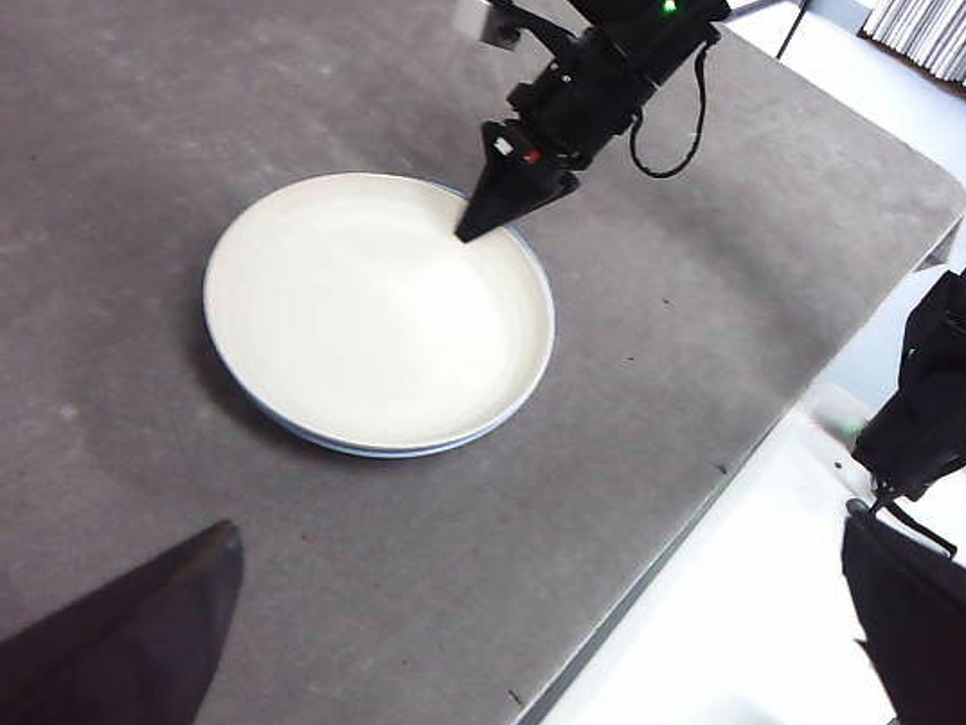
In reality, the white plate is 0.220 m wide.
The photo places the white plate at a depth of 0.528 m.
